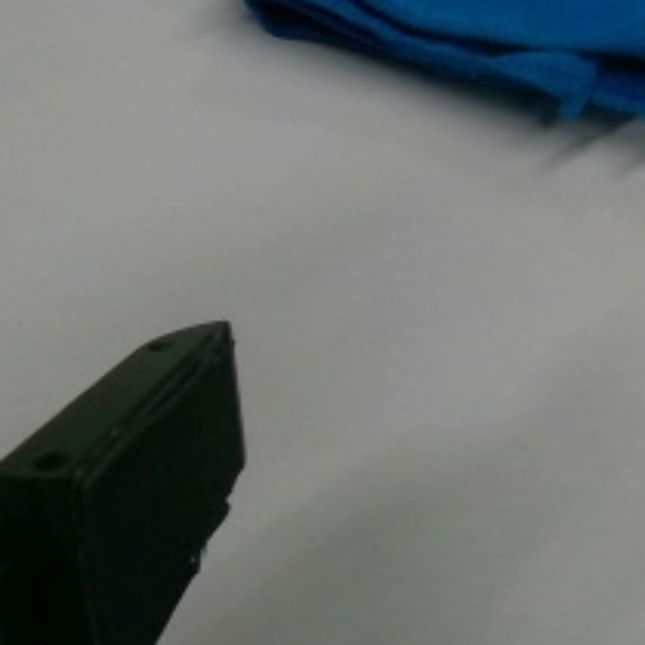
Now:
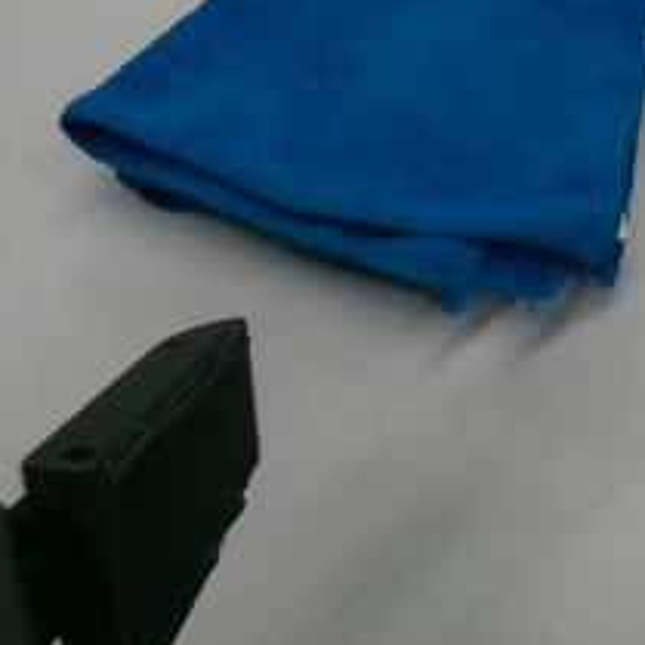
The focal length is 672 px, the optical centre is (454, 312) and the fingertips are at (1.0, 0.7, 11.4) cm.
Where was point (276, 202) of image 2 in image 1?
[399, 19]
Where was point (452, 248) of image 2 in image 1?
[567, 62]
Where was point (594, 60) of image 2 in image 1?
out of view
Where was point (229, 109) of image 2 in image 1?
out of view
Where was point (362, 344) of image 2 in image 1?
[476, 151]
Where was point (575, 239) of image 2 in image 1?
out of view
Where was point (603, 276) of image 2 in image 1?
out of view
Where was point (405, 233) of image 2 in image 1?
[523, 47]
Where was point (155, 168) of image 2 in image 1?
out of view
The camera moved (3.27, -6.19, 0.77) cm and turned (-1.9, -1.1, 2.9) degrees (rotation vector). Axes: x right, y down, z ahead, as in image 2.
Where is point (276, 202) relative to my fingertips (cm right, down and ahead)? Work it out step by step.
Same point in image 1: (399, 19)
Lens distortion: small
With the camera's turn undone = (399, 19) rotated by (1.9, 1.1, -2.9) degrees = (396, -5)
Shift in y = -5 − 202 = -207 px
Pixels from centre = -5 − 312 = -317 px
Depth = (focal length × move down − pixels from centre × move ahead) ÷ shift = (672 × (-6.19) − (-317) × 0.77) ÷ (-207) = (-4159.68 − (-244.09)) ÷ (-207) = -3915.59 ÷ (-207) = 18.9 cm
Right of the camera = (x − centre x) × depth ÷ focal length = (276 − 454) × 18.9 ÷ 672 = -5.0 cm
Down from the camera = (y − centre y) × depth ÷ focal length = (202 − 312) × 18.9 ÷ 672 = -3.1 cm
From the fingertips = (right, down, depth) − fingertips = (-5.0, -3.1, 18.9) − (1.0, 0.7, 11.4) = (-6.0, -3.8, 7.5) cm
Would the fingertips close on that exact spot? no
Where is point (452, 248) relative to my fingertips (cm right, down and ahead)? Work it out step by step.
Same point in image 1: (567, 62)
Lens distortion: small
With the camera's turn undone = (567, 62) rotated by (1.9, 1.1, -2.9) degrees = (568, 30)
Shift in y = 30 − 248 = -218 px
Pixels from centre = 30 − 312 = -282 px
Depth = (focal length × move down − pixels from centre × move ahead) ÷ shift = (672 × (-6.19) − (-282) × 0.77) ÷ (-218) = (-4159.68 − (-217.14)) ÷ (-218) = -3942.54 ÷ (-218) = 18.1 cm
Right of the camera = (x − centre x) × depth ÷ focal length = (452 − 454) × 18.1 ÷ 672 = -0.1 cm
Down from the camera = (y − centre y) × depth ÷ focal length = (248 − 312) × 18.1 ÷ 672 = -1.7 cm
From the fingertips = (right, down, depth) − fingertips = (-0.1, -1.7, 18.1) − (1.0, 0.7, 11.4) = (-1.1, -2.4, 6.7) cm
Would the fingertips close on that exact spot? no
